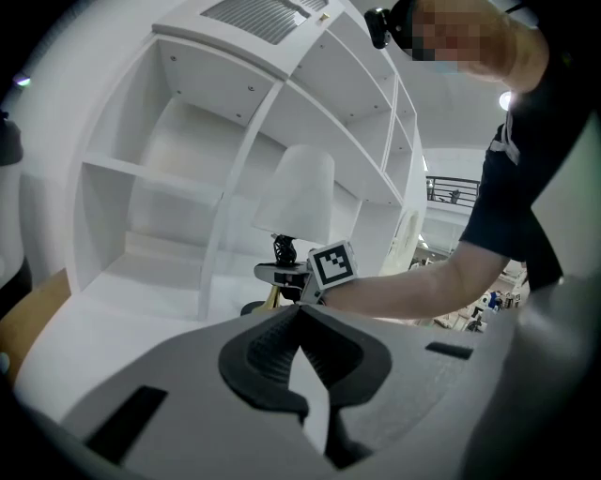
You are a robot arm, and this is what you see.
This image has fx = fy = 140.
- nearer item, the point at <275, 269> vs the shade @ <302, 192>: shade @ <302, 192>
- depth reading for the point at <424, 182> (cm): 155.8
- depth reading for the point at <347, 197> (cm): 72.4
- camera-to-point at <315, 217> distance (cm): 22.6
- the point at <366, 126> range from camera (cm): 48.2
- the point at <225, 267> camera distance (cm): 44.7
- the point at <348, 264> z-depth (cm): 21.3
